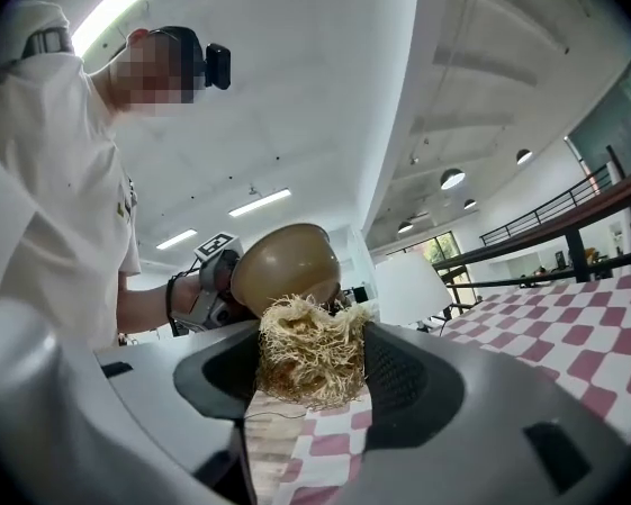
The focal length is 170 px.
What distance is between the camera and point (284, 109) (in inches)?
81.64

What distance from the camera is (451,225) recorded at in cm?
519.5

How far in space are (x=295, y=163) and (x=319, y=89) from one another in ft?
4.957

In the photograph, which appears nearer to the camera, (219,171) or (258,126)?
(258,126)

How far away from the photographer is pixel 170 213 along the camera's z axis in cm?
342.5

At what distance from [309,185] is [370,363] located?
13.270ft

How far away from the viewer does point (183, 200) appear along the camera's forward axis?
127.49 inches

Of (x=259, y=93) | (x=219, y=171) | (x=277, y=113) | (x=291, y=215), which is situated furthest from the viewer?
(x=291, y=215)

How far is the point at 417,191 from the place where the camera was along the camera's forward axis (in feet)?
15.115

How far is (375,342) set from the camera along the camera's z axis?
0.243ft

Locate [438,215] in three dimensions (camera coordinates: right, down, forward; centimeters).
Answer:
(435.2, -126.9, 515.7)

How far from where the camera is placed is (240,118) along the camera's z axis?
2.022 meters

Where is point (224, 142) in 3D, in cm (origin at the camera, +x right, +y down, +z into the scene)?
(-154.7, -183.7, 233.2)

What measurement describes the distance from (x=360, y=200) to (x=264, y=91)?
2433 mm

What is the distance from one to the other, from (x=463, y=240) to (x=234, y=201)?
7.487 metres

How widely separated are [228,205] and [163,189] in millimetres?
1529

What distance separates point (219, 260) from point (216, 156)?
3.326 meters

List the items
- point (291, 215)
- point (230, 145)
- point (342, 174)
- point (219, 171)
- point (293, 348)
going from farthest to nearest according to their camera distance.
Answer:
point (291, 215)
point (342, 174)
point (219, 171)
point (230, 145)
point (293, 348)

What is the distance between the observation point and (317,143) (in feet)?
9.298

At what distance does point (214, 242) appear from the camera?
262mm

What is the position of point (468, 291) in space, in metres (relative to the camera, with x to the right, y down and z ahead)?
(3.947, 1.080, 3.484)

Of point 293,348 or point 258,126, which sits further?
point 258,126

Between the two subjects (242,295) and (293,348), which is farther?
(242,295)
